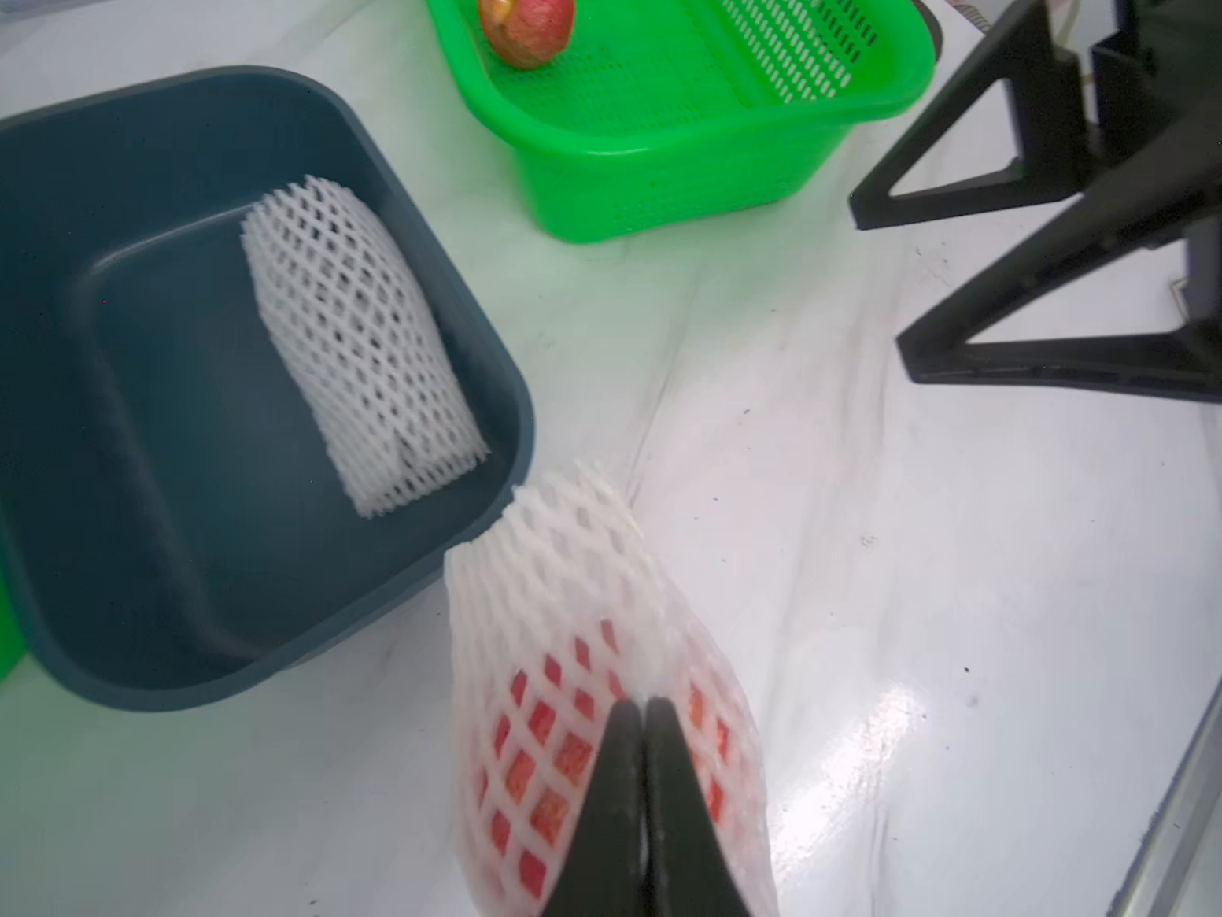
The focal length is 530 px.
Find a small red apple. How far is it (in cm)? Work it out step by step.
Position in the image: (527, 6)
Edge pixels: (480, 20), (574, 20)
Size in the image = 574 − 480 = 94 px
Real size ≈ 5.7 cm
Distance = focal length × real size ÷ size in the image = 530 × 5.7 ÷ 94 = 32.1 cm
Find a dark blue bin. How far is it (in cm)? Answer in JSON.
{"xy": [191, 554], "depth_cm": 22.1}
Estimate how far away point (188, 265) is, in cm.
26.5
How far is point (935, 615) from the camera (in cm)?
27.3
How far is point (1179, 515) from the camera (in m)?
0.326
